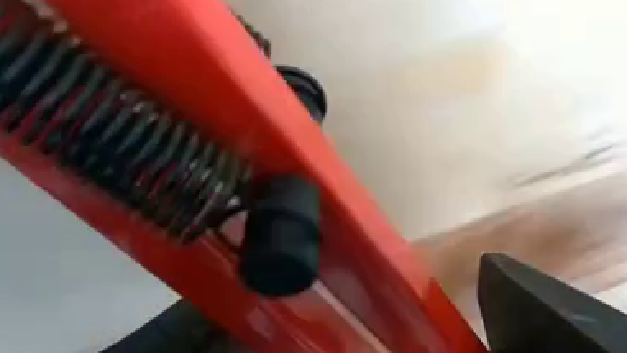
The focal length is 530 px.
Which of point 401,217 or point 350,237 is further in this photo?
point 401,217

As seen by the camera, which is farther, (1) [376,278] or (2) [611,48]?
(2) [611,48]

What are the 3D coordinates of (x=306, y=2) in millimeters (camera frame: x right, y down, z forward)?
(-1, -29, 89)

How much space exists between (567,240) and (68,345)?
0.412 feet

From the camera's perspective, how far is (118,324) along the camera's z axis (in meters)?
0.115

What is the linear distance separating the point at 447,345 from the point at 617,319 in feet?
0.080

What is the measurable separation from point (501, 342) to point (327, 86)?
2.17 inches

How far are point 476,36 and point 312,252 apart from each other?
64mm

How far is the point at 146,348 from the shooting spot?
65 millimetres

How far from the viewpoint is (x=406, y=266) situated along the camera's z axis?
0.242 ft

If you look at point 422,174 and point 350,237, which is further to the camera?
point 422,174

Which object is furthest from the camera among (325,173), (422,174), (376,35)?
(422,174)

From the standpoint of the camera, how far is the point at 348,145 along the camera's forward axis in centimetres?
10.6

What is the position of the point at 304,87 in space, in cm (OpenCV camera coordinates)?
(-0.1, -1.4, 8.4)

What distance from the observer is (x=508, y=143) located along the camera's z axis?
4.60 inches

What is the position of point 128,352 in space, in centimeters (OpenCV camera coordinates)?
(-2.2, 2.1, 6.4)

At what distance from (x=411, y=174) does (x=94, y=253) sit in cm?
6.7

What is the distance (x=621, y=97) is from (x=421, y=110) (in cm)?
5.0

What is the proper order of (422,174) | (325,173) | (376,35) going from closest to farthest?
(325,173) → (376,35) → (422,174)

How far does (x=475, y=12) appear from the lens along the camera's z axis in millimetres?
97

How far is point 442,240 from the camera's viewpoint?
128 millimetres

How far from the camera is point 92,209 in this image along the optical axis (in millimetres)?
58

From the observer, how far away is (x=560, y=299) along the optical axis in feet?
0.264
